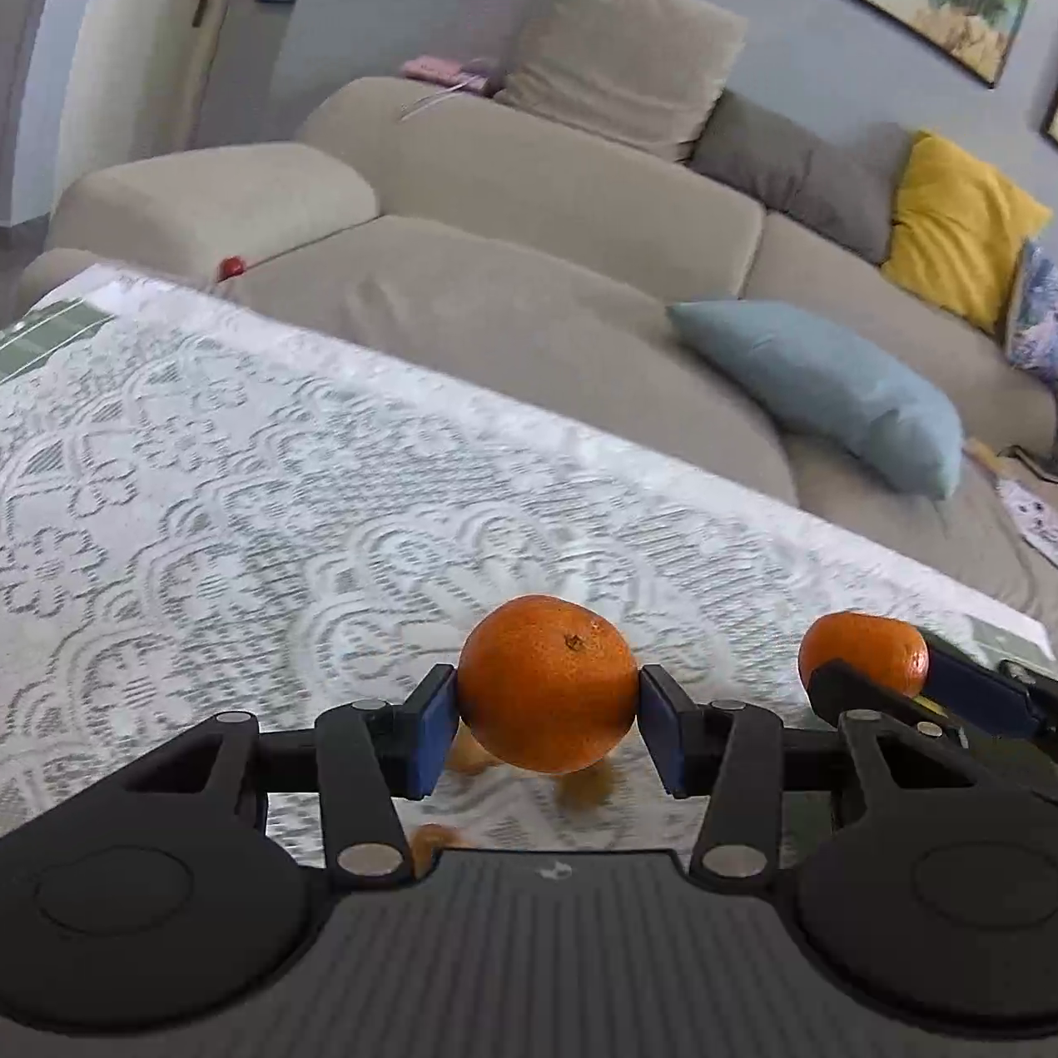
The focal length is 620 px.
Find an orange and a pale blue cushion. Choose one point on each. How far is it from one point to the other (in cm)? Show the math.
Orange: pixel (548, 676), depth ≈ 13.5 cm
Pale blue cushion: pixel (817, 375), depth ≈ 72.9 cm
Offset across the image ≈ 40.9 cm
Depth offset = 72.9 − 13.5 = 59.4 cm
Total distance = √(offset across the image² + depth offset²) = √(40.9² + 59.4²) = 72.1 cm
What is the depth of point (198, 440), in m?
0.365
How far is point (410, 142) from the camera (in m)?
1.048
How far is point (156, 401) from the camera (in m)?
0.378
